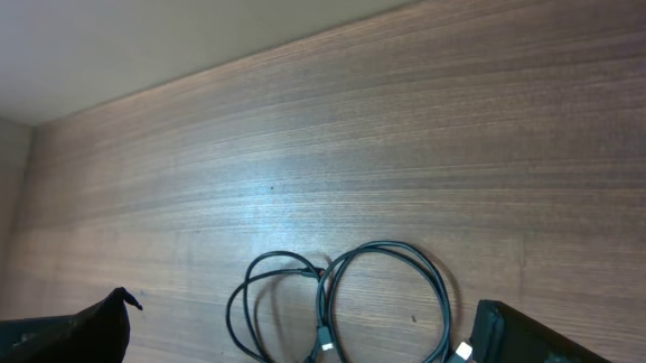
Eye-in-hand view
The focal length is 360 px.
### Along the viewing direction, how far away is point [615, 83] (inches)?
Approximately 13 in.

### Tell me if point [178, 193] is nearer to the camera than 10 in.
No.

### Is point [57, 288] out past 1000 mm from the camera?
No.

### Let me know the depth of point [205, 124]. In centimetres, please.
Approximately 59 cm.

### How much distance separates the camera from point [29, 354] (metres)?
Approximately 0.06 m.

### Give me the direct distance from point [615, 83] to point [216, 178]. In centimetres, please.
Approximately 49 cm.

